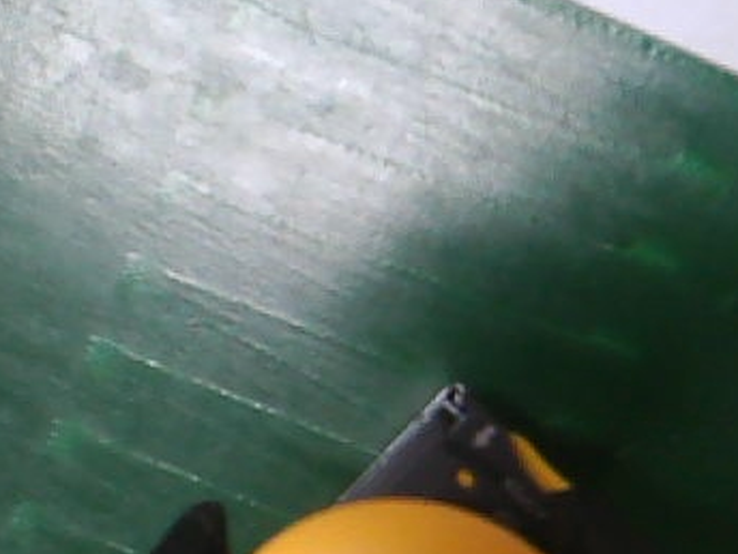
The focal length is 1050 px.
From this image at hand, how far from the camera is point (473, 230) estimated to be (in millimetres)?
166

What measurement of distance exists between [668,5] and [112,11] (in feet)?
0.40

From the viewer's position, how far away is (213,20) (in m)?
0.17

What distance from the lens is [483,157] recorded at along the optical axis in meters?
0.17

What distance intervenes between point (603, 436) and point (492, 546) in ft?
0.25

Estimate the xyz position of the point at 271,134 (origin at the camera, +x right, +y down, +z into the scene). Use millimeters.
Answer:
(-15, -23, 168)

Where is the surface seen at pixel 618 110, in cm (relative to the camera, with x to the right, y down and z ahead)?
(3.8, -2.5, 16.2)

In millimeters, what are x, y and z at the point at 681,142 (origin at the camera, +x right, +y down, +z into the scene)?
(48, -21, 162)

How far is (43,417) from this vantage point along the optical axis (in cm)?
17.2

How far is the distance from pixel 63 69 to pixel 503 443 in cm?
9.9

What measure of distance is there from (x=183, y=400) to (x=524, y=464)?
0.242ft

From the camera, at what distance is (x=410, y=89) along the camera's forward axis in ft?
0.54

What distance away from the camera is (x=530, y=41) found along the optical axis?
162mm

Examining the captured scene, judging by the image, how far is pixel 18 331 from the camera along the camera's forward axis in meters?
0.17

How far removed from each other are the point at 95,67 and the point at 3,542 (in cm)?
7.9

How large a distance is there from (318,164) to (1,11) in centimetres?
5.6

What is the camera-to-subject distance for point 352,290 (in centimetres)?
16.8

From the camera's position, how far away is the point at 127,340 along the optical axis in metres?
0.17
